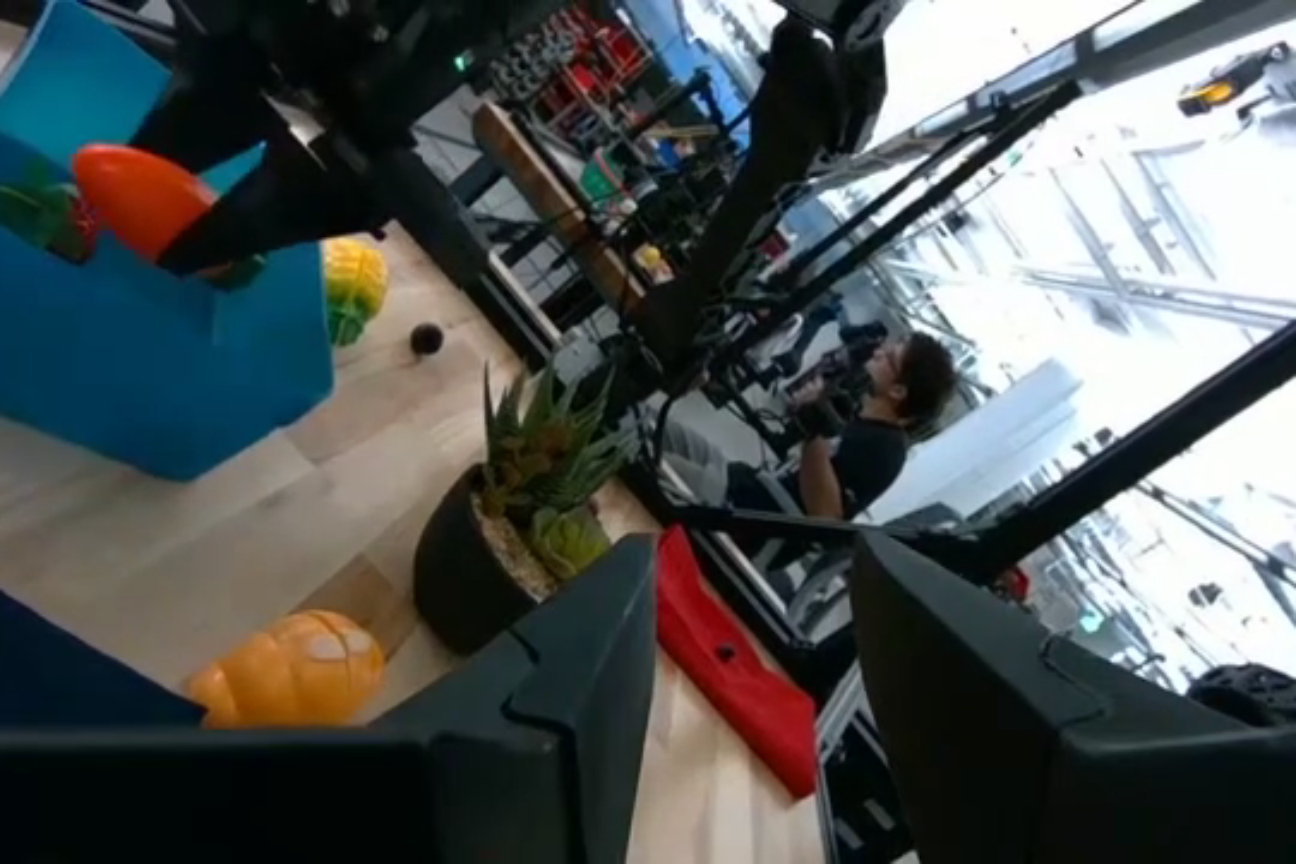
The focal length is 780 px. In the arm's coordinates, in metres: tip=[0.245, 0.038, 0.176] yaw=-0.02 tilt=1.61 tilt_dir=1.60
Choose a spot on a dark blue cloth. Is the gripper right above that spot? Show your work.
Dark blue cloth: pixel (15, 675)
Going straight down, the gripper lands: below the image
Offset right in the image ≈ -0.067 m
Offset up in the image ≈ 0.078 m
Image right, in the arm's axes = (cos(yaw), sin(yaw)) = (cos(-0.02), sin(-0.02)) = (1.000, -0.020)
Image up, in the arm's axes = (-sin(yaw), cos(yaw)) = (0.020, 1.000)
Move = offset right * image right + offset up * image up = -0.067 * (1.000, -0.020) + 0.078 * (0.020, 1.000) = (-0.065, 0.079) m
Target = tip + move = (0.245, 0.038) + (-0.065, 0.079) = (0.180, 0.117) m
Distance to move = sqrt((-0.065)^2 + 0.079^2) = 0.102 m
Lined up (within 0.02 m)? 0.102 >= 0.02, so no
